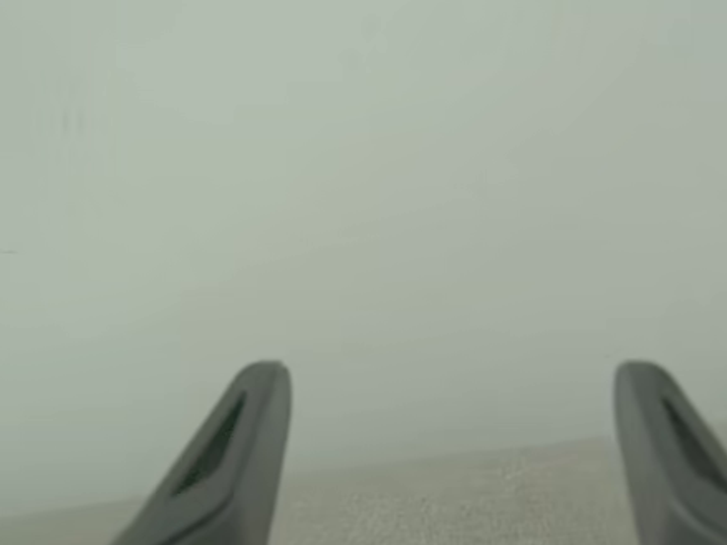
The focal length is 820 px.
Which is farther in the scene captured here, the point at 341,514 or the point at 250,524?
the point at 341,514

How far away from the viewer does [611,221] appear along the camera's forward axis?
1.985 ft

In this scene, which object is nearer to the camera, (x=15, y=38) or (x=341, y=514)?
(x=341, y=514)

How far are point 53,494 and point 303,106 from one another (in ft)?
1.526

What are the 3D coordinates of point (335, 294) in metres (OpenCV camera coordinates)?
(-0.022, 0.018, 0.675)

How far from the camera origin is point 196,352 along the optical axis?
2.368ft

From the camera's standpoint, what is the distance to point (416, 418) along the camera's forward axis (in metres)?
0.691

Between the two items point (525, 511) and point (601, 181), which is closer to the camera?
point (525, 511)

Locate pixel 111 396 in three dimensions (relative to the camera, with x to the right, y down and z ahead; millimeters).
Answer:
(-230, 115, 759)

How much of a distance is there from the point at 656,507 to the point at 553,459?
40.6 centimetres

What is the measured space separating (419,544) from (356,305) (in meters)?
0.293

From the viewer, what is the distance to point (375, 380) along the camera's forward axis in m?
0.690

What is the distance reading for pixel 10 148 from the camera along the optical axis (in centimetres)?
70.7

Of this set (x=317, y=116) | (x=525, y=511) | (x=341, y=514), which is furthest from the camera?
(x=317, y=116)

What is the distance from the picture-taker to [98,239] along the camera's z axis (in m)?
0.713

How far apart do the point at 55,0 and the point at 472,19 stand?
324mm

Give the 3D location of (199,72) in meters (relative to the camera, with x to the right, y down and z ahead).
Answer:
(-0.124, -0.153, 0.649)

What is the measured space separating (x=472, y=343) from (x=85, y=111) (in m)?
0.364

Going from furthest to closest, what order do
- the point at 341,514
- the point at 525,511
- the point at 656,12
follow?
the point at 656,12
the point at 341,514
the point at 525,511

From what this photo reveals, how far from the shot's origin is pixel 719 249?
591 millimetres

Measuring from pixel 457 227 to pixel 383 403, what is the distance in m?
0.169

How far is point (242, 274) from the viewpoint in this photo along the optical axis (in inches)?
27.16

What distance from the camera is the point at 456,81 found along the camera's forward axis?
1.982 feet
